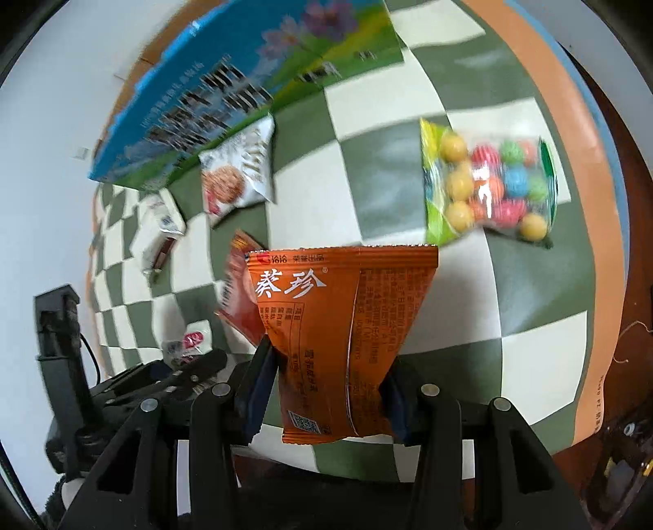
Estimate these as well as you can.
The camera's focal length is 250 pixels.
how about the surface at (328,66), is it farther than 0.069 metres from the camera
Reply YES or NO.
YES
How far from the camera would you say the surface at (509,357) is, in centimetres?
12.8 centimetres
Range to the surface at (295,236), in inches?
7.7 inches
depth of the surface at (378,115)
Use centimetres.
15.5 centimetres
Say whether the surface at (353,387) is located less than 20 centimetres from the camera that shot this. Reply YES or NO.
YES
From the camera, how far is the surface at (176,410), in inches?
2.6 inches
